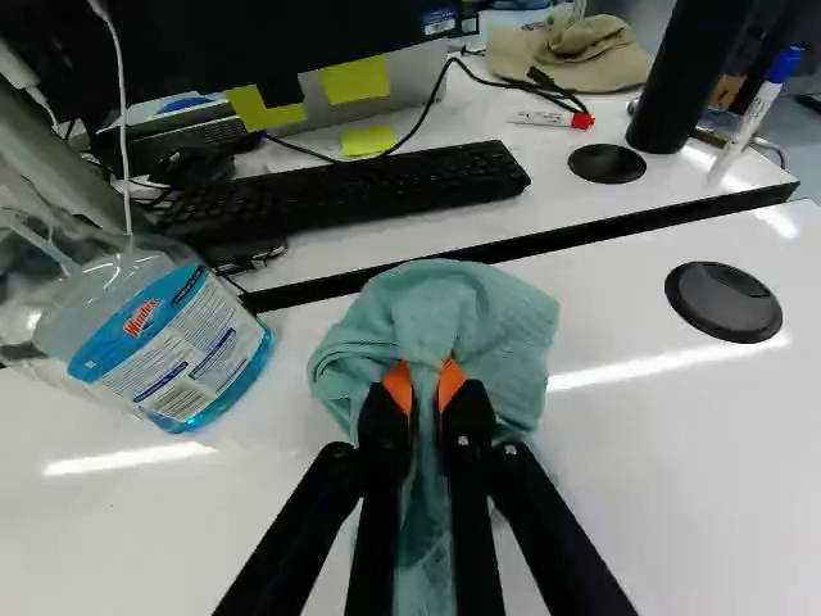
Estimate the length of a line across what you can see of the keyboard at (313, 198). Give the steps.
Physical span ≈ 43.2 cm
Opposite edges: (158, 224), (518, 164)
Apparent span = √((518 − 158)² + (224 − 164)²) = 365 px
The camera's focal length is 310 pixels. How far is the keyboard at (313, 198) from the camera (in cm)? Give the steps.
Distance = focal length × physical span ÷ apparent span = 310 × 43.2 ÷ 365 = 36.7 cm
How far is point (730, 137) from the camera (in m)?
0.375
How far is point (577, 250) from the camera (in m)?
0.318
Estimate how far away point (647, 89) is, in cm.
35.9
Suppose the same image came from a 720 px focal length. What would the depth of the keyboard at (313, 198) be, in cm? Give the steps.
Distance = focal length × physical span ÷ apparent span = 720 × 43.2 ÷ 365 = 85.2 cm
